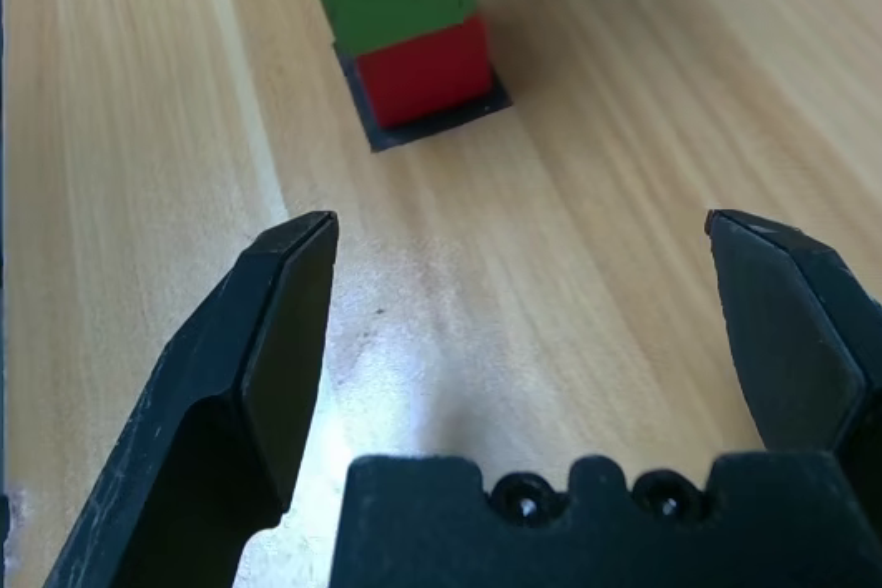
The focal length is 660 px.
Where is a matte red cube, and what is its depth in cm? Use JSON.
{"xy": [417, 77], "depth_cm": 19.2}
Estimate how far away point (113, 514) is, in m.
0.065
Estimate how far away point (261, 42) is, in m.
0.236
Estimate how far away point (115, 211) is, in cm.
21.0
